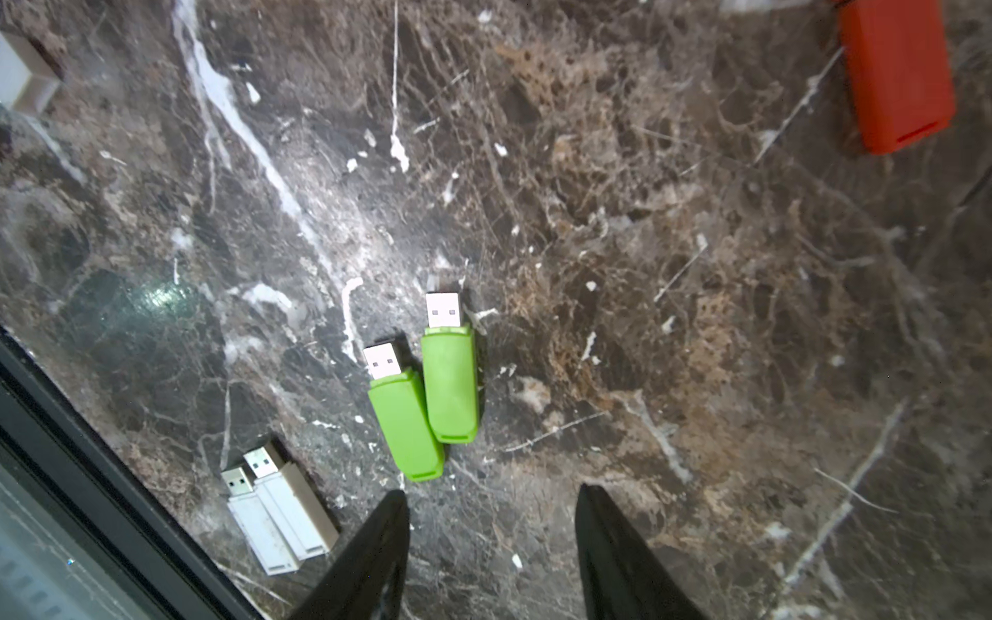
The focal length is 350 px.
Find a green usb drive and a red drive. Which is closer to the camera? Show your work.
Green usb drive: pixel (394, 388), depth ~ 12.9 cm
Red drive: pixel (890, 31), depth ~ 8.7 cm
Compare the depths: 8.7 < 12.9
Answer: red drive
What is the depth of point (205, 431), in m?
0.156
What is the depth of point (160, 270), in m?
0.137
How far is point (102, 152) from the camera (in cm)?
12.7
